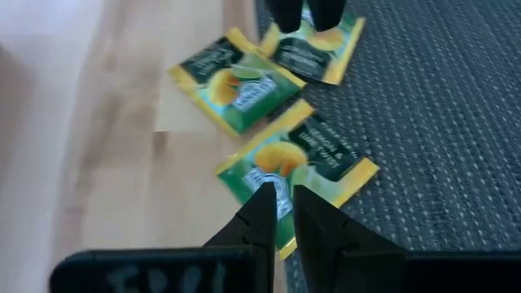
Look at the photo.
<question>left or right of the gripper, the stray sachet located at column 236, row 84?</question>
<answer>Left</answer>
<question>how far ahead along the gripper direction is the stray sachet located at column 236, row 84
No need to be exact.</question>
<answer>About 9 cm</answer>
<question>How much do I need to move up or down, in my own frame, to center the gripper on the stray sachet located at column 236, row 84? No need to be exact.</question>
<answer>3 cm up</answer>
